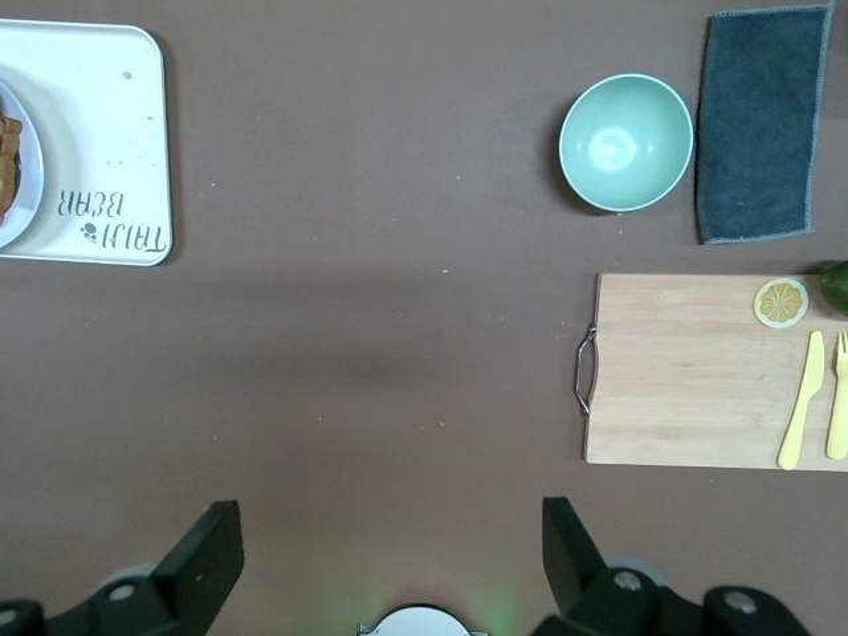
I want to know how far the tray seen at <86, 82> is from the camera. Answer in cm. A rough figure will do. 59 cm
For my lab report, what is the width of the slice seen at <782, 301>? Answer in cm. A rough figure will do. 6 cm
